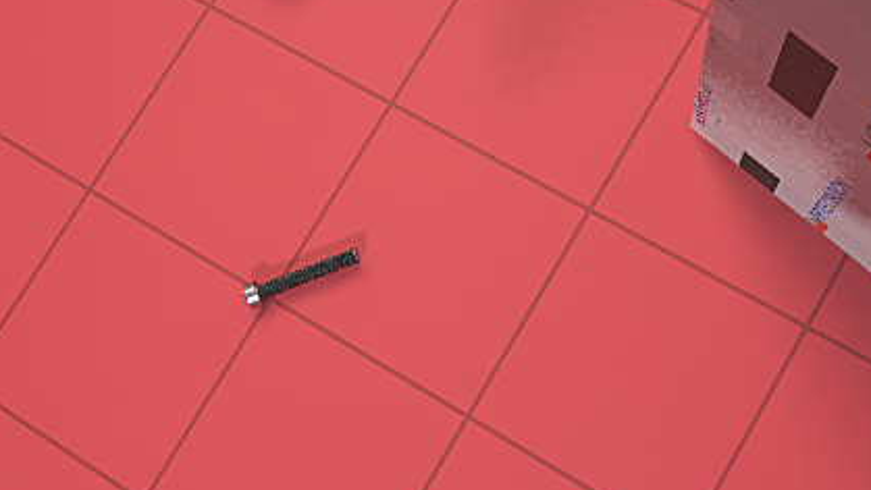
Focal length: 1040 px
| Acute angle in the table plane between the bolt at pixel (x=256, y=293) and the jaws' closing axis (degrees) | 20 |
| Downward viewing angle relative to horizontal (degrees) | 73 |
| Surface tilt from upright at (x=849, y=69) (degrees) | 0 |
